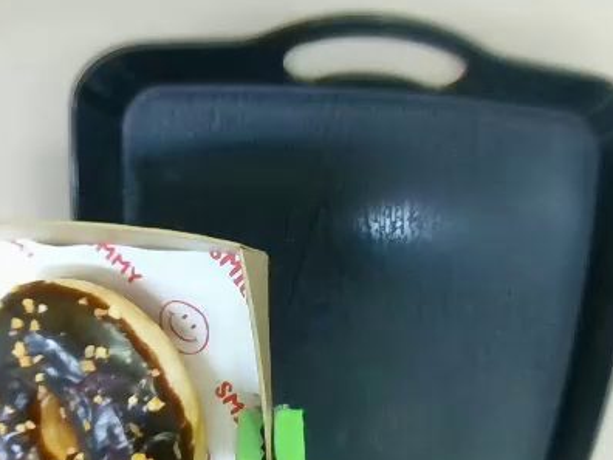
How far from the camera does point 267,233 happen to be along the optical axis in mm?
282

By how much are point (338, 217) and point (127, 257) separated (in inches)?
5.86

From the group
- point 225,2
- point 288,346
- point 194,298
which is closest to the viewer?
point 194,298

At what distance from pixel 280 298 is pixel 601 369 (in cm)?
18.0

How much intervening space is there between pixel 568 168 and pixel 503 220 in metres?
0.046

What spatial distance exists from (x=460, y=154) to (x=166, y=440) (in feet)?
0.665

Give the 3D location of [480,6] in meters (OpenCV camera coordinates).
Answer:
(0.090, -0.116, 0.265)

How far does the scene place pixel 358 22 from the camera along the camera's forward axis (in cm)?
23.2

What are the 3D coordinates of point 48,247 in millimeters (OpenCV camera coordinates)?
(-74, 4, 150)

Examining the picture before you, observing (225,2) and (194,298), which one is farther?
(225,2)

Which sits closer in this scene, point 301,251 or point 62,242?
point 62,242

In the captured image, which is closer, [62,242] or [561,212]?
[62,242]

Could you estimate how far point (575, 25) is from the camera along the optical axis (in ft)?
0.869

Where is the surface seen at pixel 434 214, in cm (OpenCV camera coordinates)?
(6.5, -0.9, 27.9)

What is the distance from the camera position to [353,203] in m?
0.279

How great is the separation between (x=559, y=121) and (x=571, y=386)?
0.147m

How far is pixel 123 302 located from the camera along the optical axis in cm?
14.1

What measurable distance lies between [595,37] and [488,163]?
0.097m

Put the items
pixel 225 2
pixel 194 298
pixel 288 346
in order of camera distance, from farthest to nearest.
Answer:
pixel 288 346 → pixel 225 2 → pixel 194 298

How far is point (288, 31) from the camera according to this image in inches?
9.36

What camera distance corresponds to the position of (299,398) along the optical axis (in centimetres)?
29.7

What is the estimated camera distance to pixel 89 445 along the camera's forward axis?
13.7 cm

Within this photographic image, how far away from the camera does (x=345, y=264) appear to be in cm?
28.4
